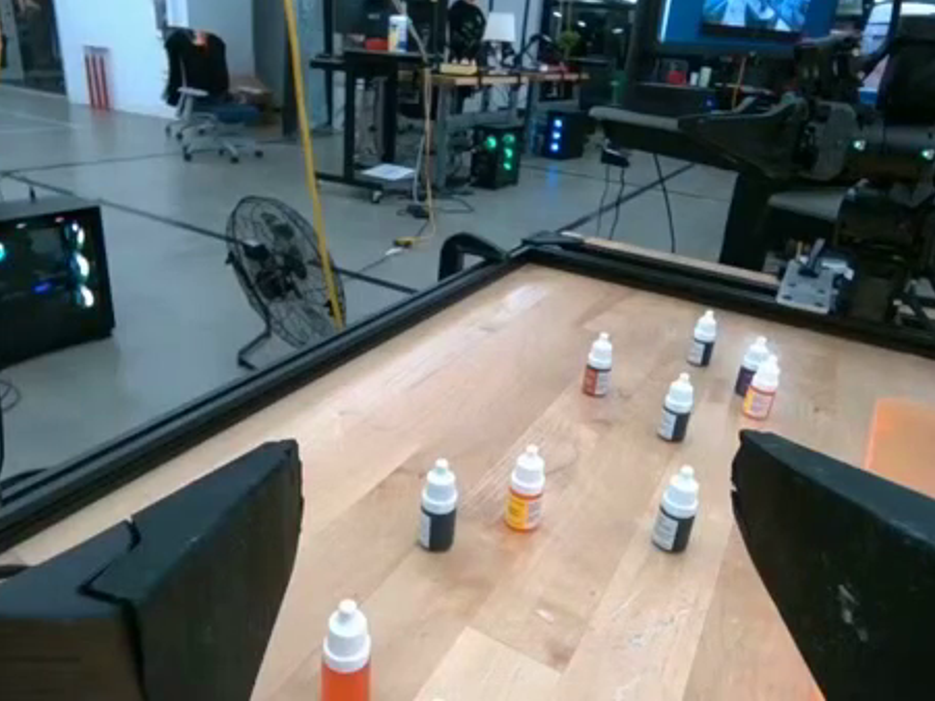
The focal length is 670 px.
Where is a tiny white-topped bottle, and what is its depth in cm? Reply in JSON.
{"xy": [678, 403], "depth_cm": 45.9}
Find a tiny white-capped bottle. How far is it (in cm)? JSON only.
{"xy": [678, 507], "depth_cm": 35.5}
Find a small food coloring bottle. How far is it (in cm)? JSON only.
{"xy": [525, 480], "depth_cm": 36.1}
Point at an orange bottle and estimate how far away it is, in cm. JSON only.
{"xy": [347, 648], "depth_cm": 25.3}
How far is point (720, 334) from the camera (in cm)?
65.9
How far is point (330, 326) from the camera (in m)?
2.09
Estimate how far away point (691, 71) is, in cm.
124.2
